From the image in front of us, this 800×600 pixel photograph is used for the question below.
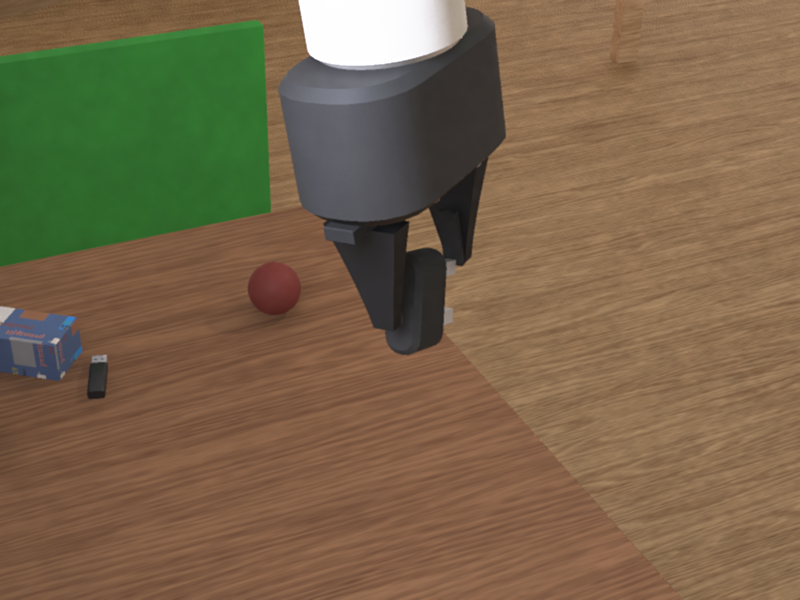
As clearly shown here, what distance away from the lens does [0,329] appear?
1.038 meters

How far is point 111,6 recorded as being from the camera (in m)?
4.542

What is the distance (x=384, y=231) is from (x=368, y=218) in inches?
0.63

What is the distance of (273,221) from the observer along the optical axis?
4.172ft

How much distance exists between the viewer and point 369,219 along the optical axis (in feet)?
1.578

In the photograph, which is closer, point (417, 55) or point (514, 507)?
point (417, 55)

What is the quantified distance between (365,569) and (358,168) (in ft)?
1.494

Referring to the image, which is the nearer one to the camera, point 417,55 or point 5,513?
point 417,55

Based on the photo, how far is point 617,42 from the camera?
4132 millimetres

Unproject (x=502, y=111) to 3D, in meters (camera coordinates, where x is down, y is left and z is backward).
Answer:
(-0.077, -0.042, -0.527)

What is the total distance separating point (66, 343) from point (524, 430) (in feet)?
1.229

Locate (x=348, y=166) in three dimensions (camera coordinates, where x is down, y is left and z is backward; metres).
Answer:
(-0.049, 0.019, -0.472)

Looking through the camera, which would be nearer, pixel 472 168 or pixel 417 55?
pixel 417 55

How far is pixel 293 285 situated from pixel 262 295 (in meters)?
0.028

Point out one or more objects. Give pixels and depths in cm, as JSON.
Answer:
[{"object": "charger", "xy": [422, 302], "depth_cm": 53.5}, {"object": "USB stick", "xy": [97, 377], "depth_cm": 103.1}]

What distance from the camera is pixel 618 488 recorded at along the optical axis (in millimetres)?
2389

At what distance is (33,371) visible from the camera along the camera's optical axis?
103.9cm

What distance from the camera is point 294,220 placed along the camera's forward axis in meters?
1.274
